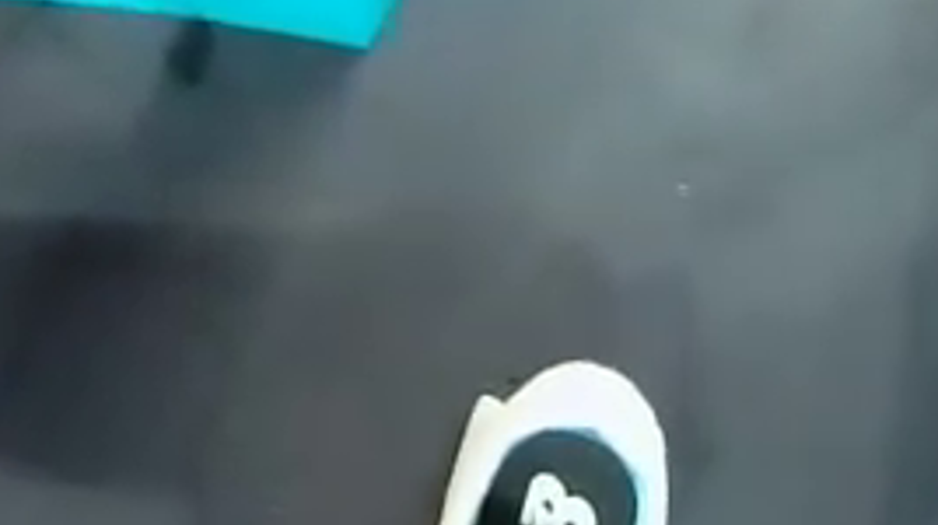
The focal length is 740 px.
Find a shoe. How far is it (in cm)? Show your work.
Position in the image: (558, 491)
Edge pixels: (441, 512), (667, 487)
Apparent size = sqrt((667 - 441)^2 + (512 - 487)^2) = 227 px
Actual size: about 8.5 cm
Distance from the camera = focal length * actual size / apparent size = 740 * 8.5 / 227 = 27.7 cm
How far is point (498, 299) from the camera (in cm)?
37.4
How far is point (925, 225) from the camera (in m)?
0.410
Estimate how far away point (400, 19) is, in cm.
41.8
